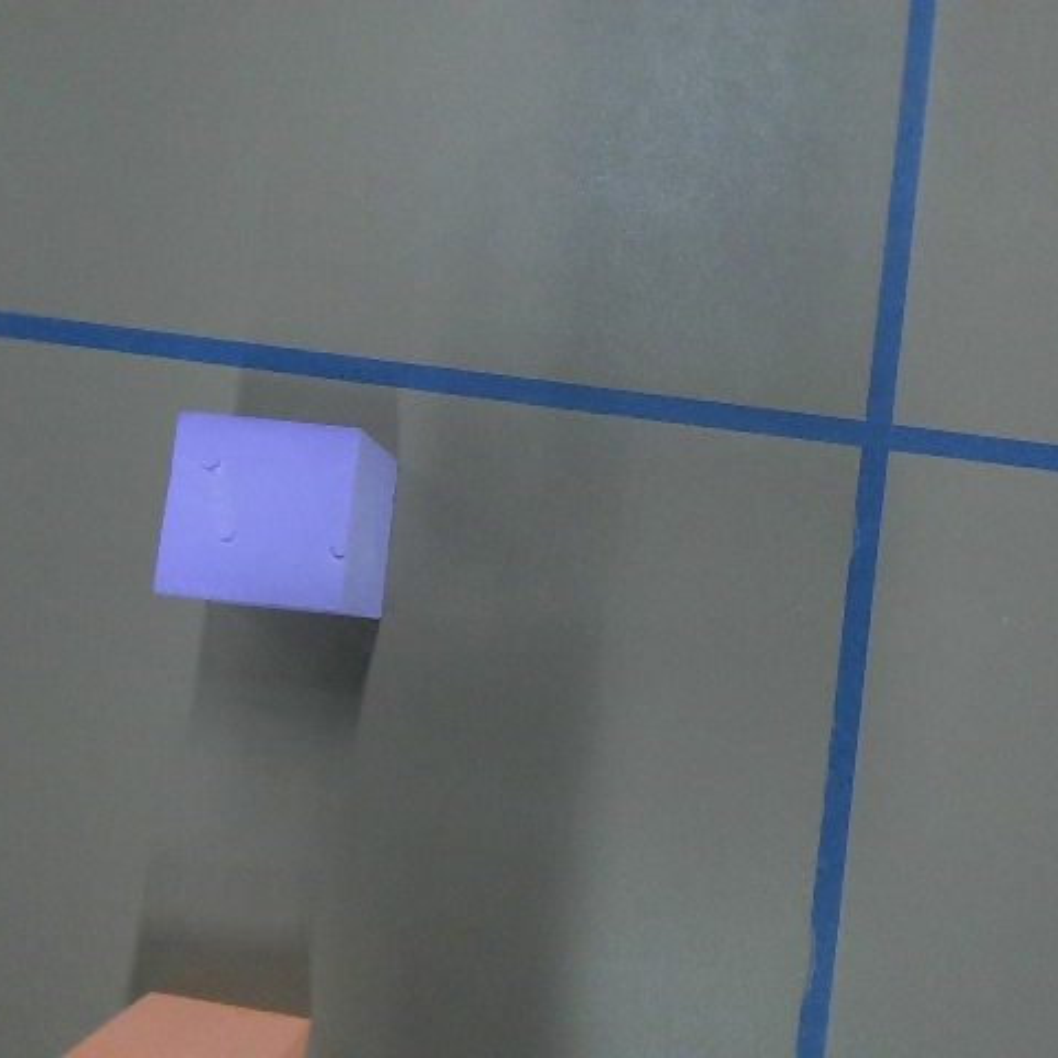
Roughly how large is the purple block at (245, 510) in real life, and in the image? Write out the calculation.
Physical size ≈ 8.0 cm
Edge pixels: (166, 502), (392, 526)
Size in the image = √((392 - 166)² + (526 - 502)²) = 227 px
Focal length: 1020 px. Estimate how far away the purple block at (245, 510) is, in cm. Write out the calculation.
Distance from the camera = focal length × physical size / size in the image = 1020 × 8.0 / 227 = 35.9 cm
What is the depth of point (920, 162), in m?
0.401
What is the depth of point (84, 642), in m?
0.387
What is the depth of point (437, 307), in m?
0.400
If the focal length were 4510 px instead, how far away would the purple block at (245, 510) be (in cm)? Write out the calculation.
Distance from the camera = focal length × physical size / size in the image = 4510 × 8.0 / 227 = 158.9 cm
